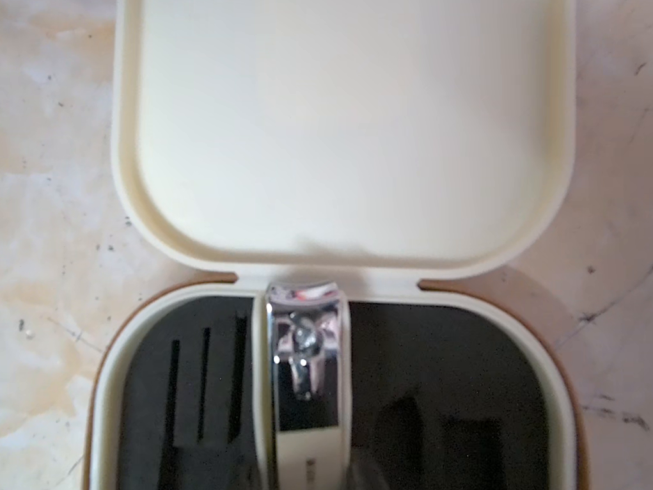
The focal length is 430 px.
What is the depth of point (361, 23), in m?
0.11
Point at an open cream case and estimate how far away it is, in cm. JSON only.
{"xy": [102, 468], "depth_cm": 11.1}
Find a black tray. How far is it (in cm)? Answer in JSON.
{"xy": [479, 368], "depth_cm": 10.3}
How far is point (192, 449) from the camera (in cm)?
10.6
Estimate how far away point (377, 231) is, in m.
0.11
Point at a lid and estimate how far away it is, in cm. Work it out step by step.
Pixel: (346, 69)
Opposite edges: (114, 74), (574, 74)
Size in the image = 574 - 114 = 460 px
Real size ≈ 11.9 cm
Depth = focal length · real size / size in the image = 430 · 11.9 / 460 = 11.1 cm
